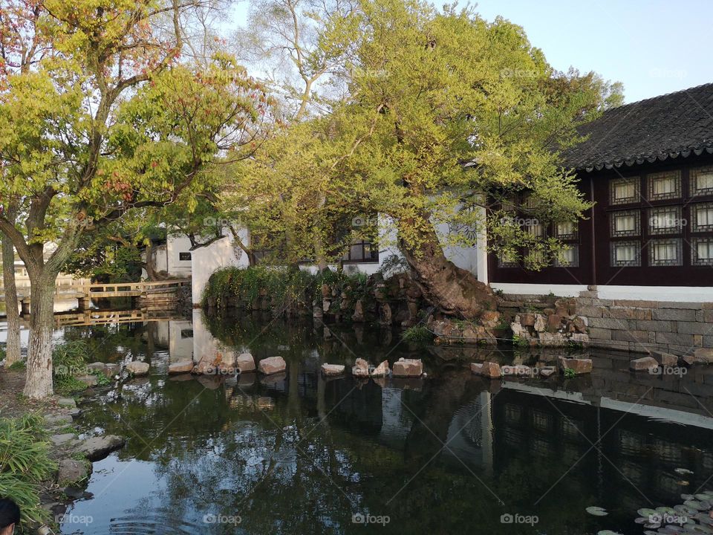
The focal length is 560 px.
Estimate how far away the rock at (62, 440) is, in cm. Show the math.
Endpoints: (51, 441), (76, 436)
Physical size ≈ 33.0 cm
Size in pixels = √((76 - 51)² + (441 - 436)²) = 25 px
Depth = focal length × physical size / size in pixels = 560 × 33.0 / 25 = 739.2 cm
